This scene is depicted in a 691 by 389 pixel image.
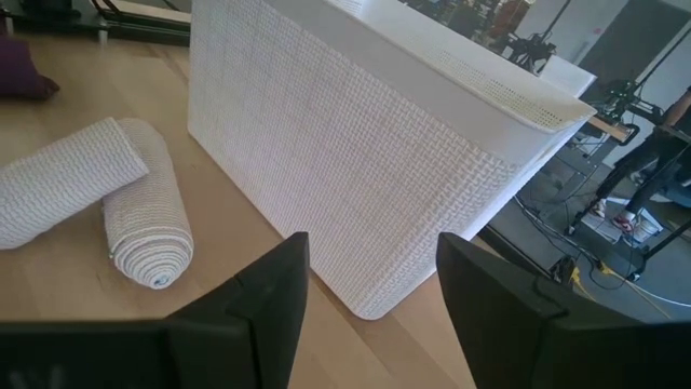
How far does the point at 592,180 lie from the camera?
312.2cm

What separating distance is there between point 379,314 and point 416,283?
0.164 feet

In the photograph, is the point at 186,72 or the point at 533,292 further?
the point at 186,72

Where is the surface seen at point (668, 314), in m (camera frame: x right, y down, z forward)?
(2.238, 0.836, 2.411)

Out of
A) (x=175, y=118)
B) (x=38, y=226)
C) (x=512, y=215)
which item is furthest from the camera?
(x=512, y=215)

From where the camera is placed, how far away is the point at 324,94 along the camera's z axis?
260 mm

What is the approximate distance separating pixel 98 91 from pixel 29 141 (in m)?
0.126

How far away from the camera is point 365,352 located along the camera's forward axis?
0.295 meters

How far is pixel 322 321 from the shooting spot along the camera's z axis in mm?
303

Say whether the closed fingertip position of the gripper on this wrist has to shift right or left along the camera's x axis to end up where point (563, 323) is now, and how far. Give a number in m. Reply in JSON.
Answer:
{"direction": "right", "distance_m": 0.025}

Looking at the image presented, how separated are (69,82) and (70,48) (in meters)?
0.098

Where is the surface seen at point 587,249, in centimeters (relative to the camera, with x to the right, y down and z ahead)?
(185.8, 42.0, 267.1)

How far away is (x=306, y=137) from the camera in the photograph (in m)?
0.287

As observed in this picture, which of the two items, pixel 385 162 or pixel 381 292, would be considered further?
pixel 381 292

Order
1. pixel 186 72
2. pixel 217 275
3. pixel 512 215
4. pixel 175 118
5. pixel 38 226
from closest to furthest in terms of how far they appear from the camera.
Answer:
pixel 38 226
pixel 217 275
pixel 175 118
pixel 186 72
pixel 512 215

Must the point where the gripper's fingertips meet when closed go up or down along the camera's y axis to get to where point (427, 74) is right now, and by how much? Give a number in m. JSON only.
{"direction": "up", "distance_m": 0.088}

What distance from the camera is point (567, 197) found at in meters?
2.907

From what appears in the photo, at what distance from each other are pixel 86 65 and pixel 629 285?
3.301 m

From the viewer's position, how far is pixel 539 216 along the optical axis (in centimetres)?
281.4

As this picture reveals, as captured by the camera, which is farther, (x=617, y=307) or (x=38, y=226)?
(x=617, y=307)

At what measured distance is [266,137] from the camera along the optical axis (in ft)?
1.061

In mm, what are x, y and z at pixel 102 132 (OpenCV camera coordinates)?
(-175, -44, 249)

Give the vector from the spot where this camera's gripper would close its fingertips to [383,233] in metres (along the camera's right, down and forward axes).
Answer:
(0.018, 0.011, 0.155)

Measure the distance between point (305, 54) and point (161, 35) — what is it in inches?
17.95

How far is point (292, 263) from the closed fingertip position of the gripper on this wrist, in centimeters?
3.5

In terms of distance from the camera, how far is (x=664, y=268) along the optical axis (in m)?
2.879
